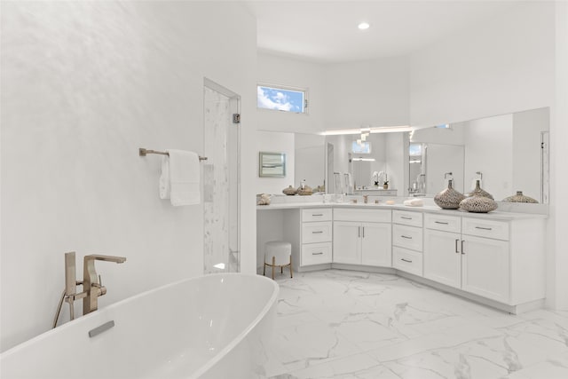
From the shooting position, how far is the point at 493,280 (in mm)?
3195

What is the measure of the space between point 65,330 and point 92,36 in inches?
54.7

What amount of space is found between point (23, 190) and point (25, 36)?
0.63 m

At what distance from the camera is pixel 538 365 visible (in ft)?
7.30

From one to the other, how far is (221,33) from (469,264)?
124 inches

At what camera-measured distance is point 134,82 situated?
6.87 ft

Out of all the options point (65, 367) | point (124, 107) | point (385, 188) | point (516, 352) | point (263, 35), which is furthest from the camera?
point (385, 188)

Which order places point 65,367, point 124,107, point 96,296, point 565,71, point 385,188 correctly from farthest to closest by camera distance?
point 385,188
point 565,71
point 124,107
point 96,296
point 65,367

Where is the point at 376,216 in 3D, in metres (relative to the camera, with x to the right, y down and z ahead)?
(1.17, 0.34, 4.46)

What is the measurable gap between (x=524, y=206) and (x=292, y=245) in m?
2.60

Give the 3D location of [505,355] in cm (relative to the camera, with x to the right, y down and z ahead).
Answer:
(148, 111, 236)

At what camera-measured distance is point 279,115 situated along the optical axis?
480cm

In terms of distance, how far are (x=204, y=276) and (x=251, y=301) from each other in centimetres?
34

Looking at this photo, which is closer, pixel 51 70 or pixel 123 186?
pixel 51 70

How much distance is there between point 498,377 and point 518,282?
132 cm

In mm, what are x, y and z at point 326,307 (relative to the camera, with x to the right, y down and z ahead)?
(393, 1100, 3295)

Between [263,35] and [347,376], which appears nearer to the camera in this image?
[347,376]

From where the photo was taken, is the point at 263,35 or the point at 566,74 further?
the point at 263,35

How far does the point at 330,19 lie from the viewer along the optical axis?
383 centimetres

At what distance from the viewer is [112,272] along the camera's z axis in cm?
196

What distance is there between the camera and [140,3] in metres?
2.14

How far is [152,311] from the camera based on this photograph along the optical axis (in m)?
1.88

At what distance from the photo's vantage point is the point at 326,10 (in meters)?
3.65
